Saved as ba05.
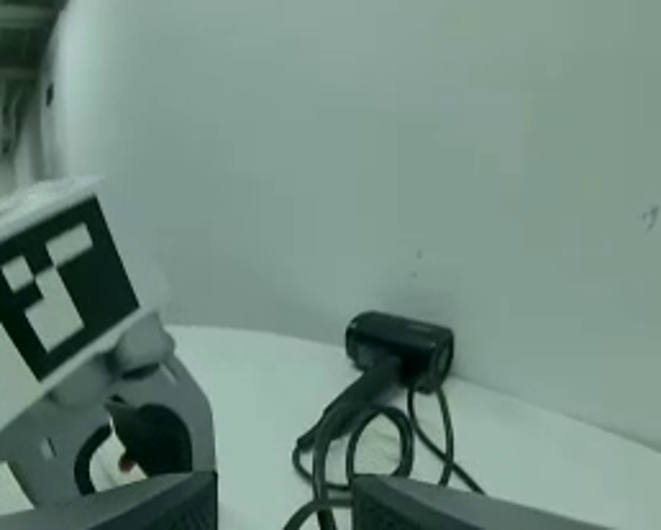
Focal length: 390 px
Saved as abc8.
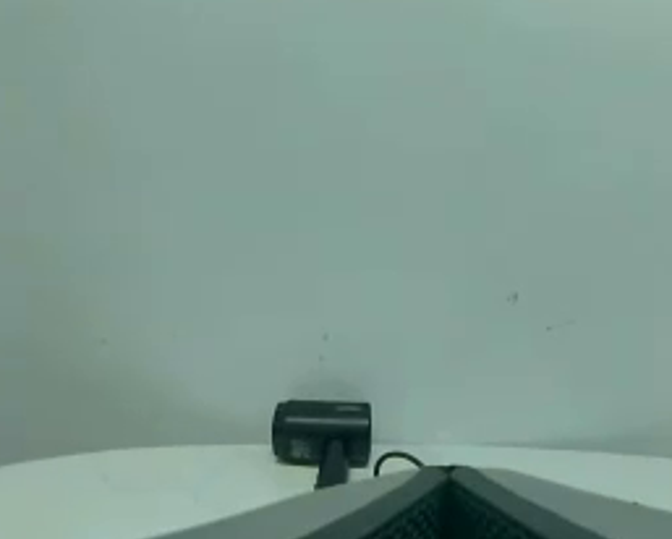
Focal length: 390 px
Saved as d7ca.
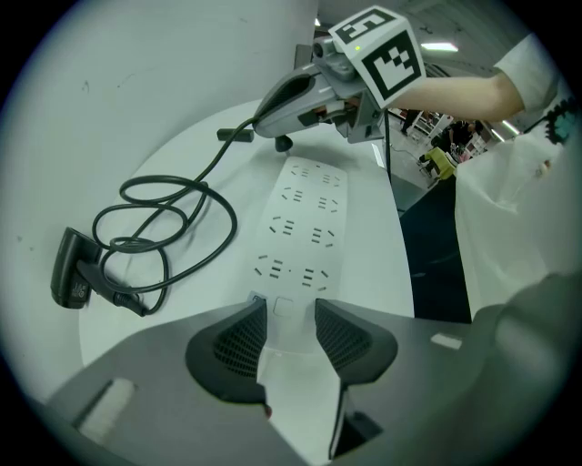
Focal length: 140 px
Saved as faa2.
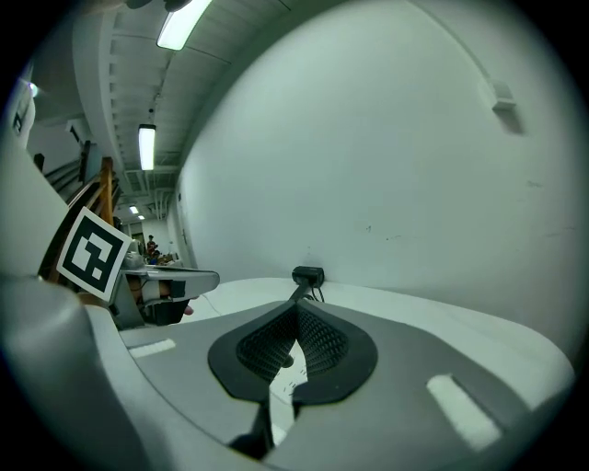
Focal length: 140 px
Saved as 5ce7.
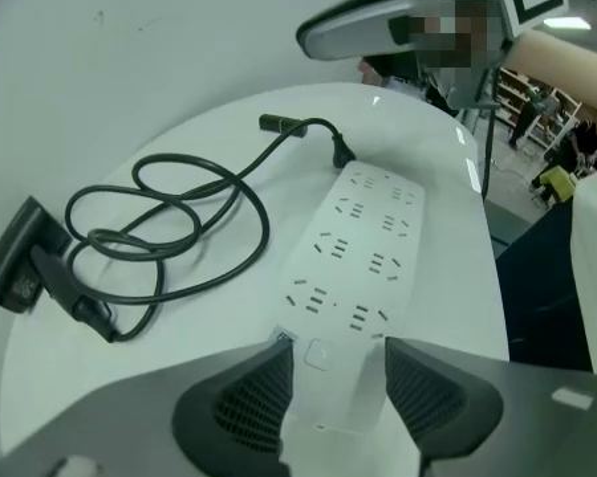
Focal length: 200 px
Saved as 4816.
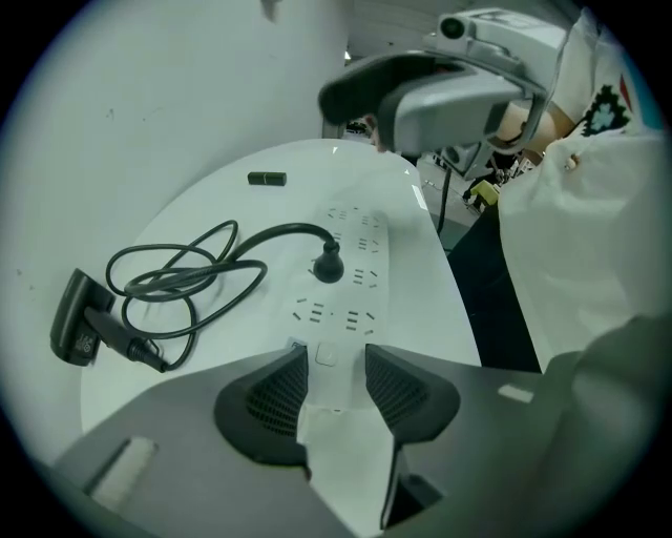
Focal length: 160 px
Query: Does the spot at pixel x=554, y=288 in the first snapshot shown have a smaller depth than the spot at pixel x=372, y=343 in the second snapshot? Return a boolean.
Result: true
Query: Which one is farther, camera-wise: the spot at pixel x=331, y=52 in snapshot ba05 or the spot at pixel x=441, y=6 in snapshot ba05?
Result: the spot at pixel x=331, y=52 in snapshot ba05
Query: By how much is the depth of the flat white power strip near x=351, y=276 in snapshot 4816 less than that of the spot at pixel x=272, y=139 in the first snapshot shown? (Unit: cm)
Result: 49.0 centimetres
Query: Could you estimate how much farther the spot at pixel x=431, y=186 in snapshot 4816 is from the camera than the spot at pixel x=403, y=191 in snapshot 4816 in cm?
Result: 174.2 centimetres
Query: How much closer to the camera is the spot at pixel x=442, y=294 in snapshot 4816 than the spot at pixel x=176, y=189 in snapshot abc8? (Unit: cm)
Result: 36.1 centimetres
